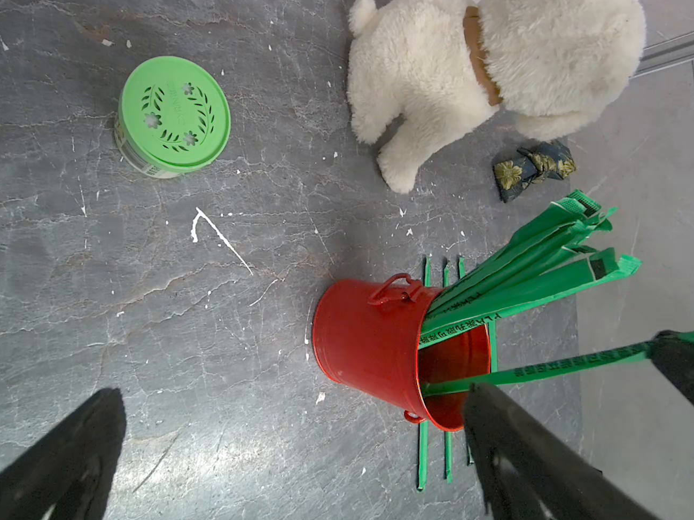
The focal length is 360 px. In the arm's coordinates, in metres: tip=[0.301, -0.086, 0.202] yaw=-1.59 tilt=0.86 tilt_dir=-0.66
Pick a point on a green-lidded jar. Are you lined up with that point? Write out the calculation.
Green-lidded jar: pixel (174, 109)
Where the gripper would land, going straight down: (141, 330)
Error right in the image ~ -0.001 m
Error up in the image ~ 0.129 m
Image right, in the arm's axes = (cos(yaw), sin(yaw)) = (cos(-1.59), sin(-1.59)) = (-0.019, -1.000)
Image up, in the arm's axes = (-sin(yaw), cos(yaw)) = (1.000, -0.019)
Move = error right * image right + error up * image up = -0.001 * (-0.019, -1.000) + 0.129 * (1.000, -0.019) = (0.129, -0.001) m
New position = tip + move = (0.301, -0.086) + (0.129, -0.001) = (0.430, -0.087) m
Distance to move = sqrt(0.129**2 + (-0.001)**2) = 0.129 m
Lined up (within 0.02 m)? 0.129 >= 0.02, so no
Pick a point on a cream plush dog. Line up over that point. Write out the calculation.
Cream plush dog: pixel (555, 29)
Where the gripper would land, going straight down: (141, 330)
Error right in the image ~ 0.228 m
Error up in the image ~ 0.198 m
Image right, in the arm's axes = (cos(yaw), sin(yaw)) = (cos(-1.59), sin(-1.59)) = (-0.019, -1.000)
Image up, in the arm's axes = (-sin(yaw), cos(yaw)) = (1.000, -0.019)
Move = error right * image right + error up * image up = 0.228 * (-0.019, -1.000) + 0.198 * (1.000, -0.019) = (0.194, -0.232) m
New position = tip + move = (0.301, -0.086) + (0.194, -0.232) = (0.495, -0.318) m
Distance to move = sqrt(0.194**2 + (-0.232)**2) = 0.302 m
Already lined up (within 0.02 m)? 0.302 >= 0.02, so no
